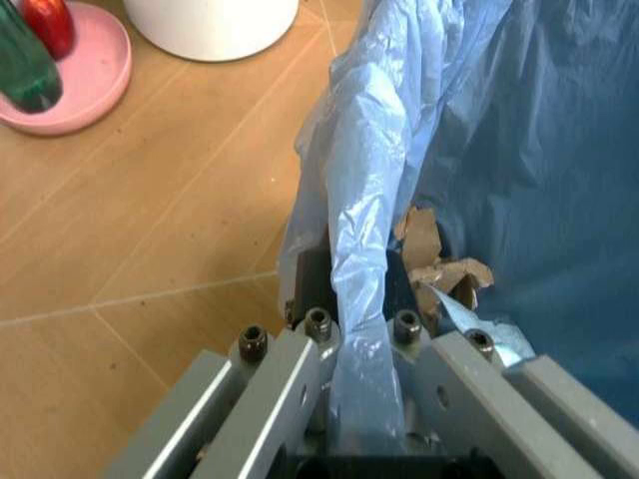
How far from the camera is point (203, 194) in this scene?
50.0 cm

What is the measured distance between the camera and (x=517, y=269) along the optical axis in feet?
0.748

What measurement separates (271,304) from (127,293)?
7.52 inches

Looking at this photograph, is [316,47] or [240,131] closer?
[240,131]

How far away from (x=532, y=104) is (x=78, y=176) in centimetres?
56.9

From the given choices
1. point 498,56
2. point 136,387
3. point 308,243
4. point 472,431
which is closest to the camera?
point 472,431

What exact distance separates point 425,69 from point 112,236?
18.25 inches

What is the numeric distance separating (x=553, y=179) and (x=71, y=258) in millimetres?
540

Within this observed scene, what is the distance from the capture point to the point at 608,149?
0.576 ft

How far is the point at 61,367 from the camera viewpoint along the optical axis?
39.0 cm

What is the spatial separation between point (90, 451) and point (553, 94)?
0.492 meters

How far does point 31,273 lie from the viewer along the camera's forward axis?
42.6cm

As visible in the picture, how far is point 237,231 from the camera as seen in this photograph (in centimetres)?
48.5

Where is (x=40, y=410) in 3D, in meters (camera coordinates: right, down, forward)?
(-0.320, 0.147, 0.372)

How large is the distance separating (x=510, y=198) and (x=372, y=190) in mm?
162

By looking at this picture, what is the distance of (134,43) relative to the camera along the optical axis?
1.941 ft

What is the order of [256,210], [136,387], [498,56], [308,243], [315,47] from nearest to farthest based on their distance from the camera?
[308,243] → [498,56] → [136,387] → [256,210] → [315,47]

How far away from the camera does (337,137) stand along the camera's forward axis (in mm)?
108

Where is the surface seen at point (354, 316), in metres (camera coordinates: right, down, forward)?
(0.011, 0.017, 0.096)

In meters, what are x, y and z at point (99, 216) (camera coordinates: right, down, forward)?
(-0.315, -0.027, 0.465)

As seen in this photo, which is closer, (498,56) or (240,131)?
(498,56)

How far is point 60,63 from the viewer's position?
546 millimetres

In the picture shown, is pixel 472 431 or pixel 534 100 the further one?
pixel 534 100
